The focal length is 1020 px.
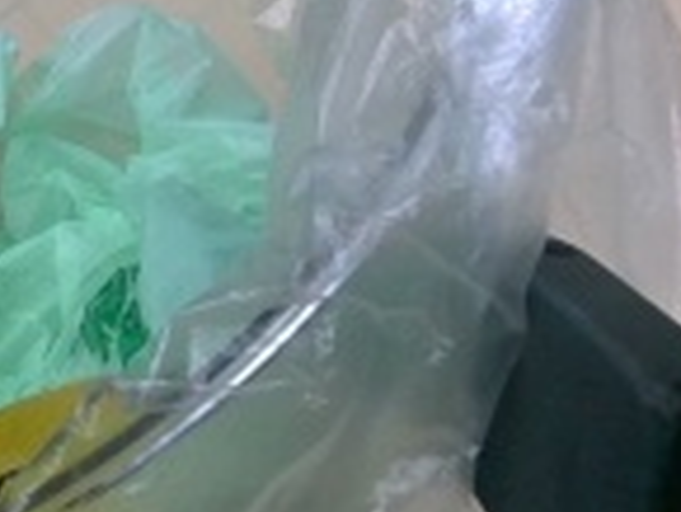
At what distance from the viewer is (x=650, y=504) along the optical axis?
0.079 m

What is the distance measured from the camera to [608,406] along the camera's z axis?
3.25 inches

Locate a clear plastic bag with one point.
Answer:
[476, 2]

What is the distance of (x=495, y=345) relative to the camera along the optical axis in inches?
3.68

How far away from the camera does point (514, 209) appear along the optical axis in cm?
9.1

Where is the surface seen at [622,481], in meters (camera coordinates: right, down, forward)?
(0.019, 0.016, 0.081)

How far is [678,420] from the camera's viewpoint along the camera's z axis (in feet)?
0.251

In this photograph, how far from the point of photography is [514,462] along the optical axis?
0.309 feet

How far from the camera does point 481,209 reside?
0.089 metres

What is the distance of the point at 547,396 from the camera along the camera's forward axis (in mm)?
90
